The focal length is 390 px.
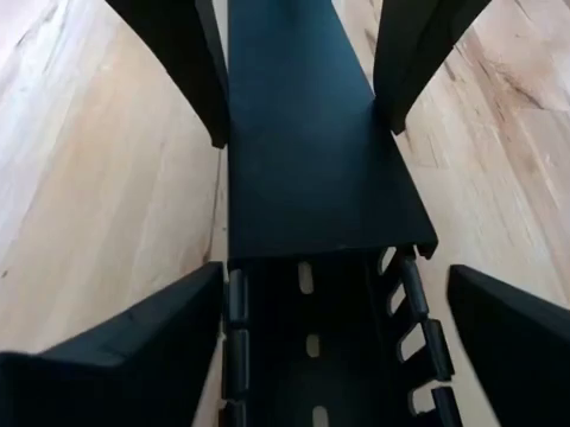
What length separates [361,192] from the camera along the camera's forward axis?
10.0 cm

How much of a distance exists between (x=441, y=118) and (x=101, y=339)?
187 millimetres

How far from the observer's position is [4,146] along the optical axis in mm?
168

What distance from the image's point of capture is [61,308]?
0.129 meters

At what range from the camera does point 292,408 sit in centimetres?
11.0

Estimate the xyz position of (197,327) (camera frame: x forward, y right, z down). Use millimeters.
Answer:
(84, -19, 25)

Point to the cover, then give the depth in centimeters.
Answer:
(315, 154), 10.9 centimeters

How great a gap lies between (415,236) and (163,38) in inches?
2.83

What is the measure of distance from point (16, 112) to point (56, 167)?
0.140 feet

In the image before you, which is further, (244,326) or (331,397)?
(331,397)

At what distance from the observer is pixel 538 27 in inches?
10.21

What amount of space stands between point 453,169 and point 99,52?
19.2 centimetres

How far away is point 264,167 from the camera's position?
105 millimetres

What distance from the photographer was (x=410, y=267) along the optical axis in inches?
3.75

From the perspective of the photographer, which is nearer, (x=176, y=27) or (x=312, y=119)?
(x=176, y=27)

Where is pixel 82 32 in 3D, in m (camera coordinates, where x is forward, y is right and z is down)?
(0.220, -0.113, -0.101)

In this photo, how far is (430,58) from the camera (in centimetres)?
9.7

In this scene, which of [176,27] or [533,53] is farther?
[533,53]
